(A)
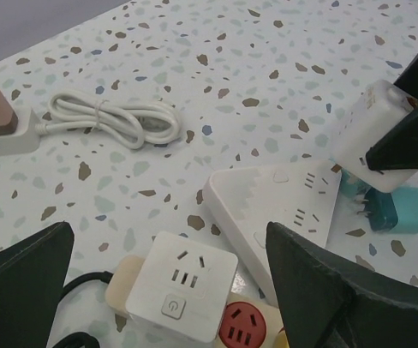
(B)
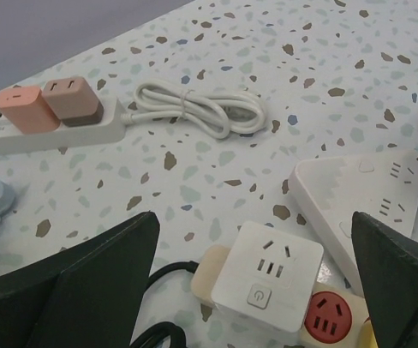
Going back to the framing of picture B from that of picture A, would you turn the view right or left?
Left.

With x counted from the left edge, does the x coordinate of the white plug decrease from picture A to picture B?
No.

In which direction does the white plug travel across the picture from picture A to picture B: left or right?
Right.

